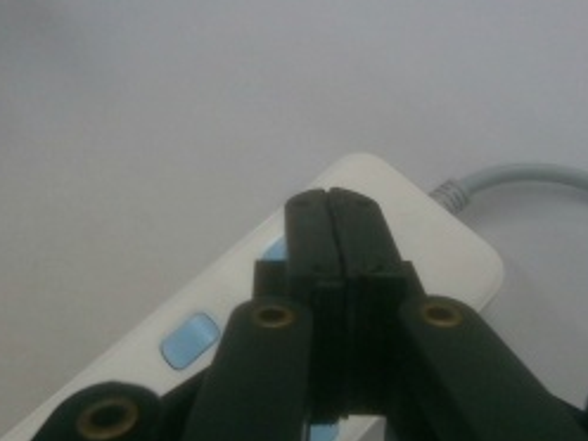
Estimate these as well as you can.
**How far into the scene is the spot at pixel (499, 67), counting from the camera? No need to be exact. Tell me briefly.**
Relative to the camera, the spot at pixel (499, 67) sits at a depth of 25 cm.

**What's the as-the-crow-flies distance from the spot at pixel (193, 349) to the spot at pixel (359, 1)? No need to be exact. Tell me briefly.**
From the spot at pixel (193, 349) to the spot at pixel (359, 1) it is 20 cm.

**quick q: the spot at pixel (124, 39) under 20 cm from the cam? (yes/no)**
no

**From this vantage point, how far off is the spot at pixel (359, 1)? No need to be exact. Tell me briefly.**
The distance between the lens and the spot at pixel (359, 1) is 27 cm.

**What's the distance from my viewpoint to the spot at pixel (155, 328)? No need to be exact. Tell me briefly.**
From the viewpoint of this photo, the spot at pixel (155, 328) is 17 cm away.

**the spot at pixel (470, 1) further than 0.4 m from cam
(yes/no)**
no

